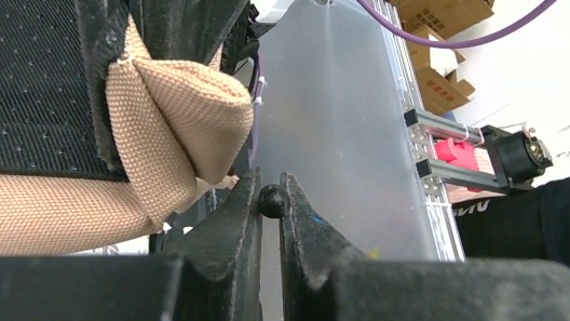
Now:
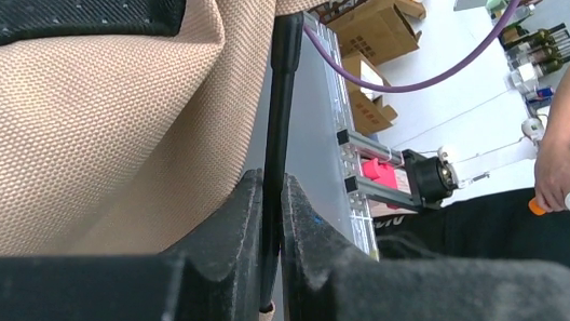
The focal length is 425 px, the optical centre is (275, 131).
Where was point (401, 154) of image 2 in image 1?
[479, 131]
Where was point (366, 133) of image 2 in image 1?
[439, 111]
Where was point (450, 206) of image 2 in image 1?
[545, 187]
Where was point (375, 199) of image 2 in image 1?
[453, 183]
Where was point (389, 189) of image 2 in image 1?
[468, 171]
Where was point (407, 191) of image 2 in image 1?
[490, 172]
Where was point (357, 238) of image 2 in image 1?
[435, 226]
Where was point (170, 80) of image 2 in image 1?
moved
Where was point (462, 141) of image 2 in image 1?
[553, 111]
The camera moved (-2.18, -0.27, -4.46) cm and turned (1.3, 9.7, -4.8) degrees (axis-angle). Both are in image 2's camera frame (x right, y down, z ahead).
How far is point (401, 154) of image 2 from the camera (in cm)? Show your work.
Match in image 1: (479, 131)
Lens distortion: small
With the camera's turn undone = (479, 131) rotated by (-1.3, -9.7, 4.8) degrees = (396, 153)
Disparity in x = 396 − 401 = -5 px, too small to triangulate
Depth by eye ≈ 108.9 cm
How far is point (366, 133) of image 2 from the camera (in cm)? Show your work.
Match in image 1: (439, 111)
Lens distortion: small
With the camera's turn undone = (439, 111) rotated by (-1.3, -9.7, 4.8) degrees = (361, 132)
Disparity in x = 361 − 366 = -5 px, too small to triangulate
Depth by eye ≈ 222.8 cm
